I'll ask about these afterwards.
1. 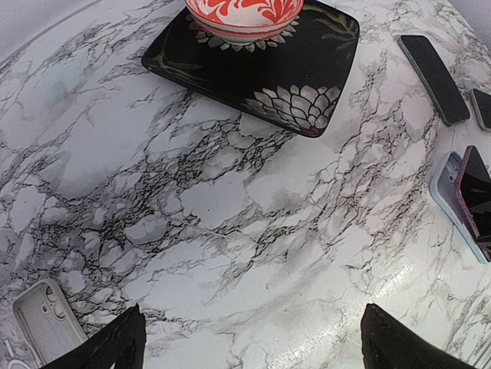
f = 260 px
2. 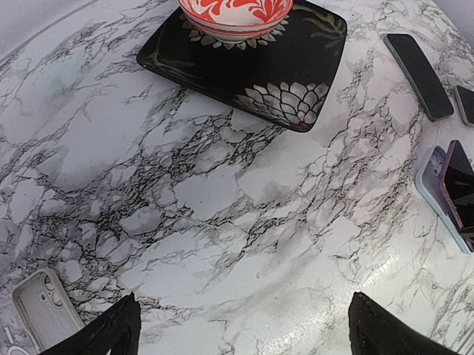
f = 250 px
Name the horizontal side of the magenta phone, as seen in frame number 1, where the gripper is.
left
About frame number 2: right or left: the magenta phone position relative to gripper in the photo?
right
